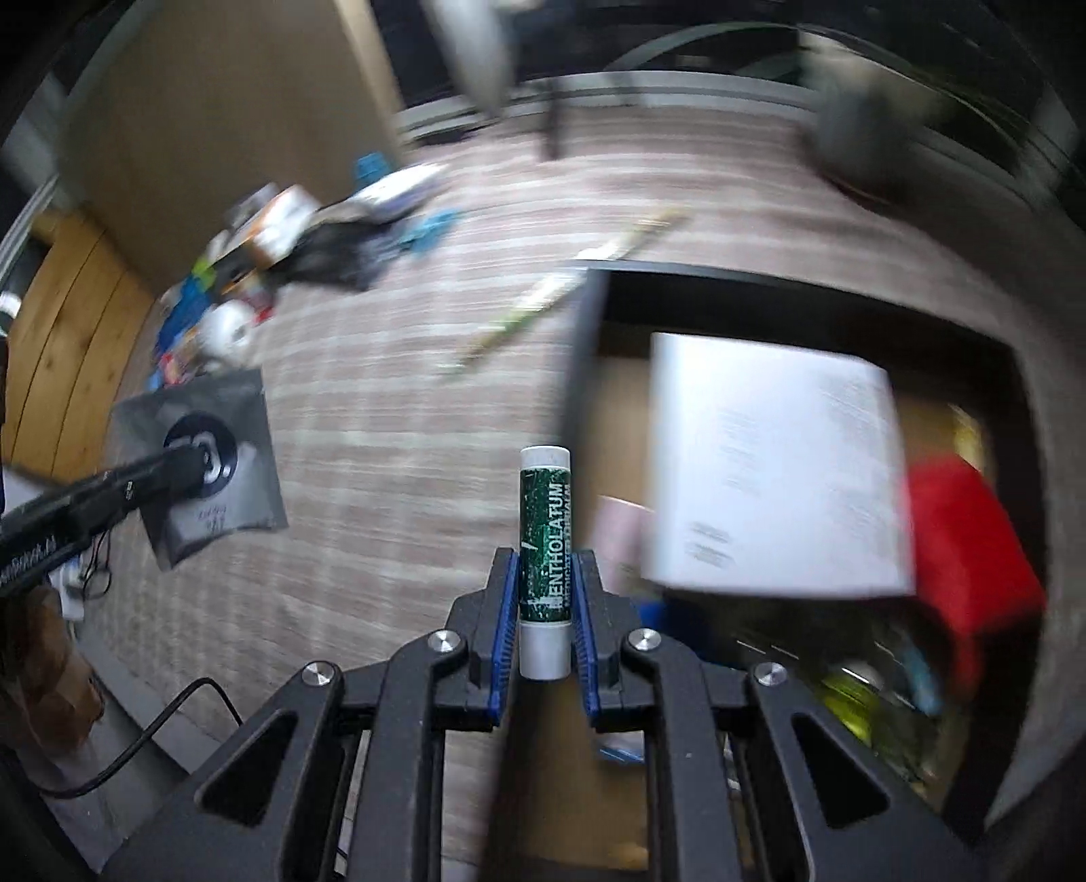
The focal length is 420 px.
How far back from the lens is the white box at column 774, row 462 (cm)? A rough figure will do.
16 cm
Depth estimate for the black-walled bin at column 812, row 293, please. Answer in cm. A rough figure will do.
17 cm
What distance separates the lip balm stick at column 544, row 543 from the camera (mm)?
112 mm
